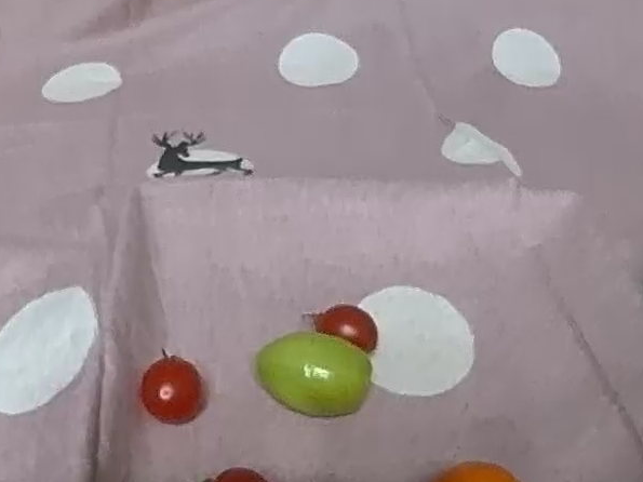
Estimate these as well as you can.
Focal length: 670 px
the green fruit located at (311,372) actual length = 5.0 cm
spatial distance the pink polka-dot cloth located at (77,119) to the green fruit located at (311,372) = 31.0 cm
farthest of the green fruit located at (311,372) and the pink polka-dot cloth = the pink polka-dot cloth
